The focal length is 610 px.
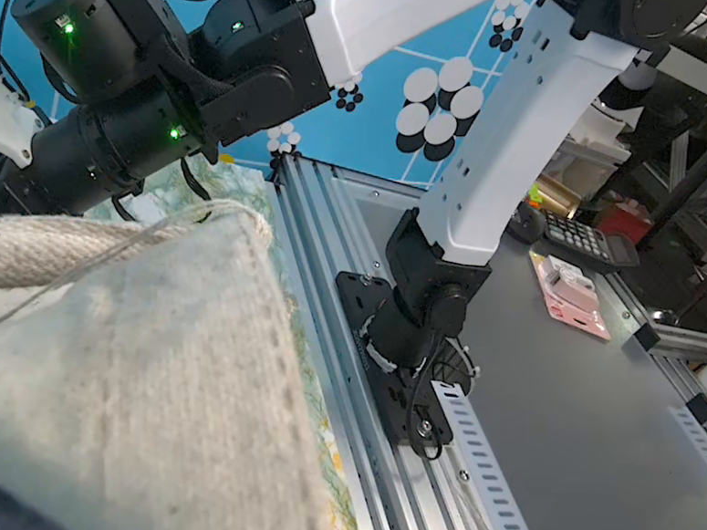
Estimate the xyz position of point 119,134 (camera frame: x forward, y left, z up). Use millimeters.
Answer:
(353, 142, 75)

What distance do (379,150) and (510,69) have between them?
39.8 centimetres

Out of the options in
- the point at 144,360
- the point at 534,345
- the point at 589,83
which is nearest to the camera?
the point at 144,360

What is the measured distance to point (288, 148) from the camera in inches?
31.31

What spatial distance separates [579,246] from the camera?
3.202 feet

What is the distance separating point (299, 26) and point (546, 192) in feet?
2.629

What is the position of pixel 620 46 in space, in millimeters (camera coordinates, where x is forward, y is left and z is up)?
(411, -162, 128)

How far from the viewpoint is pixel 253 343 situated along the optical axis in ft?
0.262

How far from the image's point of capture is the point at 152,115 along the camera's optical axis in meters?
0.350

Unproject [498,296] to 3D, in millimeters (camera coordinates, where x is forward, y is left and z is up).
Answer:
(832, -181, -38)

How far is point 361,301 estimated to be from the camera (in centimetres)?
66.1

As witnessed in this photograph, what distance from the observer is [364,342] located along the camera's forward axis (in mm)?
616

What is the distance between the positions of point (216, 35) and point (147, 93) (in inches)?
2.13

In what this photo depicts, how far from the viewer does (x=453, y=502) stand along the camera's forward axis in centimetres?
54.6

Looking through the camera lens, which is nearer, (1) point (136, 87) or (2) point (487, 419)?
(1) point (136, 87)

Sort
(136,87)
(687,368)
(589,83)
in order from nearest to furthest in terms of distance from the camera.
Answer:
(136,87) < (589,83) < (687,368)

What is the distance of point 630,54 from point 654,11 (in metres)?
0.032

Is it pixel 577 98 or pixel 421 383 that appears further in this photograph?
pixel 421 383

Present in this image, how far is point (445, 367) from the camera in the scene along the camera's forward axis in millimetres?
664

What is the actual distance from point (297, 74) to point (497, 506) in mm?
399

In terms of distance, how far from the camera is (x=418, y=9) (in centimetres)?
36.7

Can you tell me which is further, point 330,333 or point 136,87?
point 330,333
